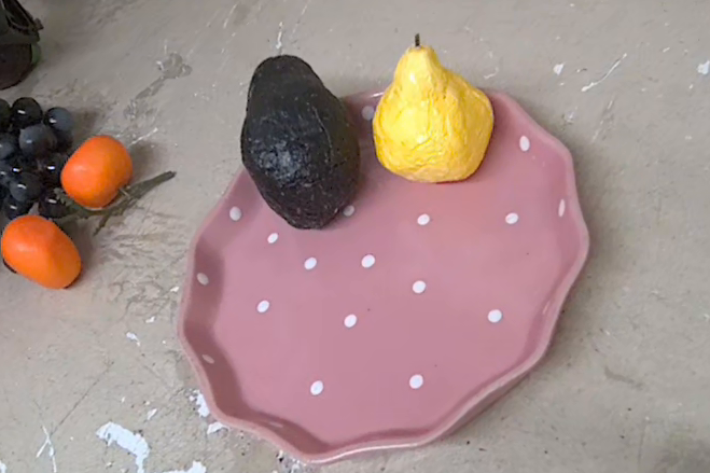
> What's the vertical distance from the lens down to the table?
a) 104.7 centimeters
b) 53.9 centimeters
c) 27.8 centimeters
c)
